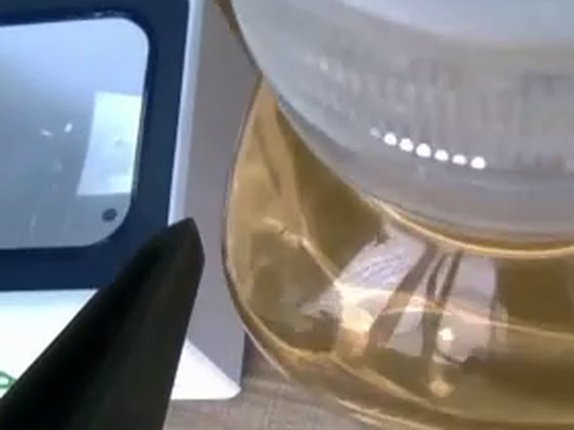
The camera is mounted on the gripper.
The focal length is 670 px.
Question: Checking: how far is pixel (x=203, y=203) from my camera right now (centimeters)?
Answer: 19.4

Question: Checking: how far is pixel (x=103, y=230) from my camera right now (centimeters)?
Answer: 18.5

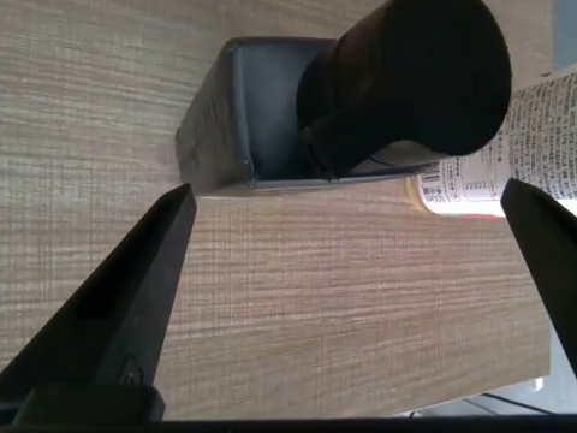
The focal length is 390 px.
Question: Checking: how far is pixel (x=200, y=187) from my camera right now (centimeters)?
Answer: 13.7

Question: Checking: how far is pixel (x=238, y=75) from my camera right now (centimeters)?
Answer: 8.0

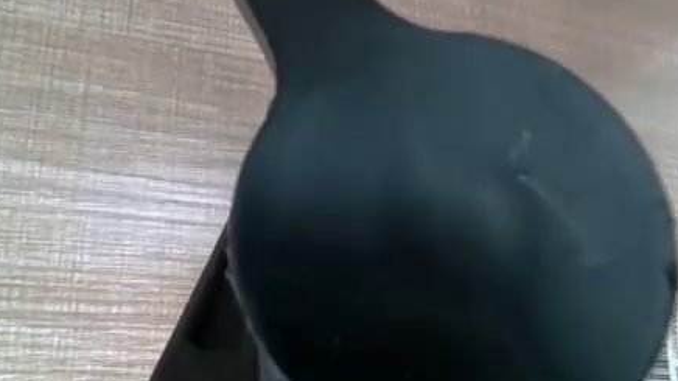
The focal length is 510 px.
Question: Checking: how far is pixel (x=112, y=104) from my camera right now (centimeters)?
Answer: 15.8

Question: Checking: how far is pixel (x=19, y=321) from my camera right now (centimeters)?
Answer: 13.1

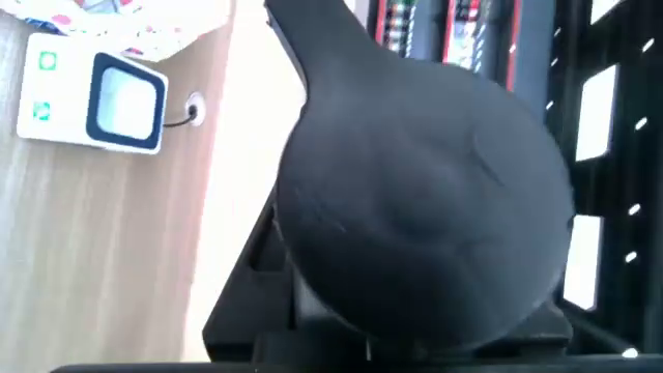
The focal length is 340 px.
Question: Checking: how far is pixel (x=109, y=17) from my camera right now (centimeters)?
Answer: 35.7

Question: Checking: how far is pixel (x=81, y=98) from my camera right now (centimeters)?
Answer: 30.9

